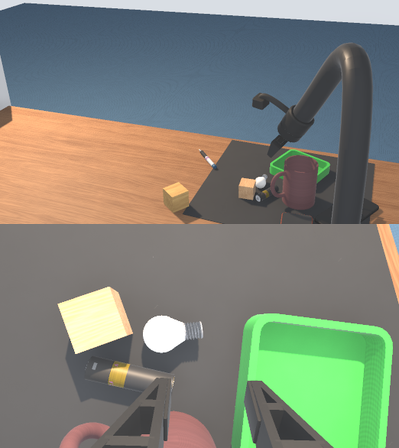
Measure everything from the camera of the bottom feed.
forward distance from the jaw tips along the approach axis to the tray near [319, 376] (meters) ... 0.087
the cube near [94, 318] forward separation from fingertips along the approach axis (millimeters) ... 66
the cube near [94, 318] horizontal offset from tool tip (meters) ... 0.073 left
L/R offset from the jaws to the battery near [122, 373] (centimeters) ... 5.9 left
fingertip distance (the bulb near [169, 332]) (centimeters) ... 7.9
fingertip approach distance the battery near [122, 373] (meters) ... 0.063
